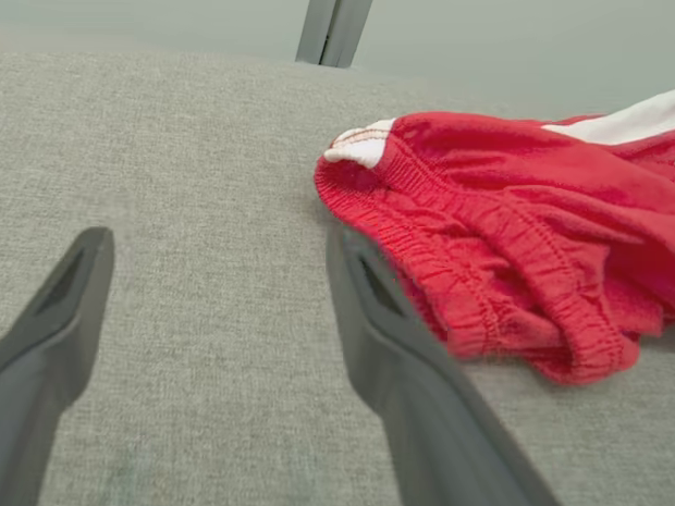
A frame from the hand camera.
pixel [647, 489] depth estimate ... 19.8 centimeters
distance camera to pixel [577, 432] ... 20.4 centimeters
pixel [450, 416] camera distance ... 7.4 centimeters
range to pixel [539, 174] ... 23.8 centimeters
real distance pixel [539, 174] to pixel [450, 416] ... 18.4 centimeters
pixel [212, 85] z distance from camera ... 31.5 centimeters
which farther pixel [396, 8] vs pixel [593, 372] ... pixel [396, 8]
